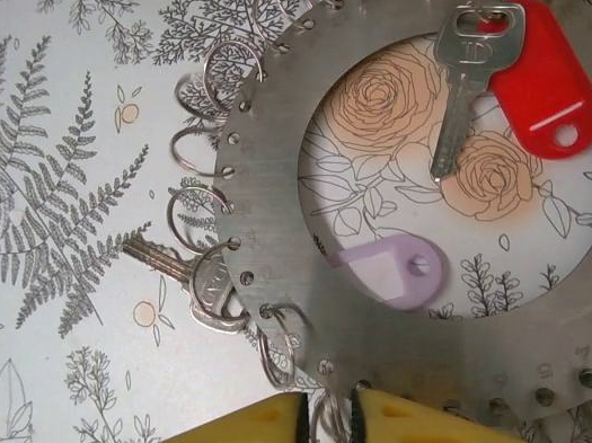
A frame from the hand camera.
Suppose a robot must pull the red-tagged key at (548,98), not push it, so it lines up with the image centre. Which side of the red-tagged key at (548,98) should the gripper hold, right or left? left
If a vertical line through the gripper splits the frame and I delete the piece holding the red-tagged key at (548,98), is it the right or left piece that gets deleted? right
